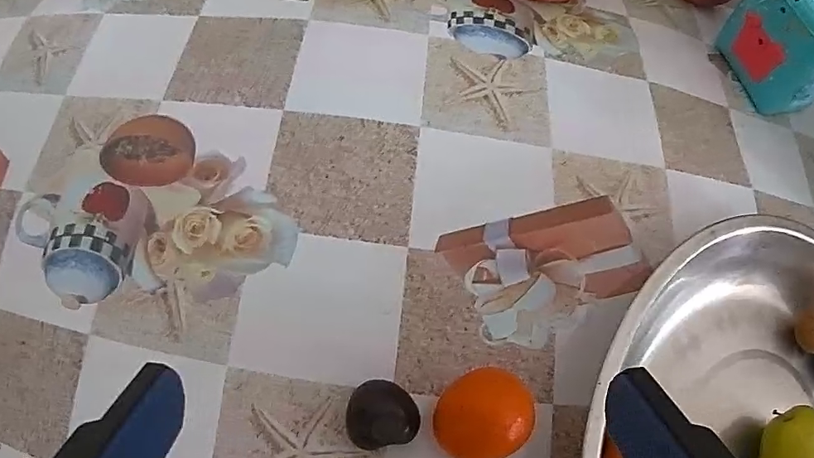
the dark fruit width across (inches) = 1.0
viewer distance to the teal box (inches) = 8.8
more distant of the table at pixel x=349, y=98 / the dark fruit = table
